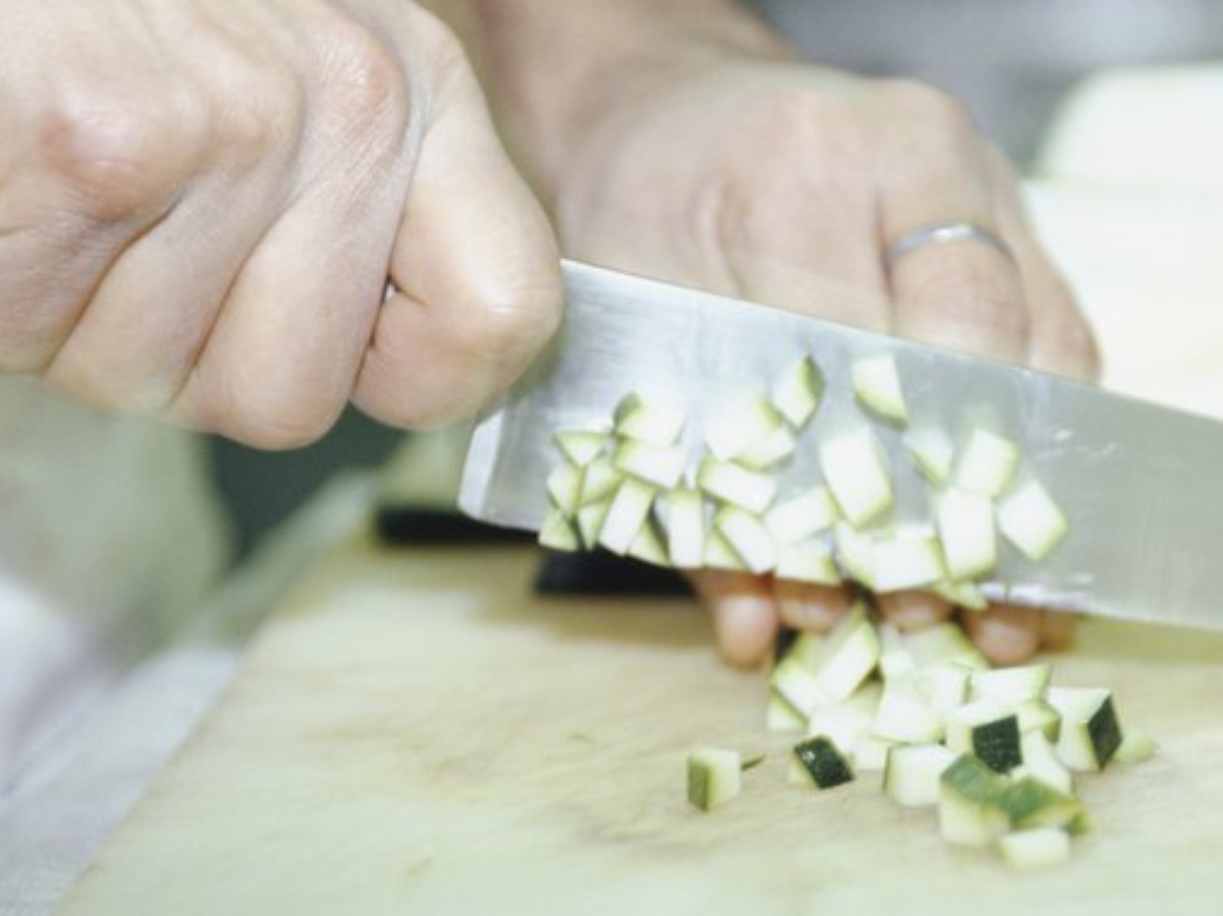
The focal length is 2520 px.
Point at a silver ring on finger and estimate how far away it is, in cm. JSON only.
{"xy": [946, 238], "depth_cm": 42.7}
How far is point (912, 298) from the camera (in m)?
0.42
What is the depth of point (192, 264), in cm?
34.0
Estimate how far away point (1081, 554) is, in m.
0.40
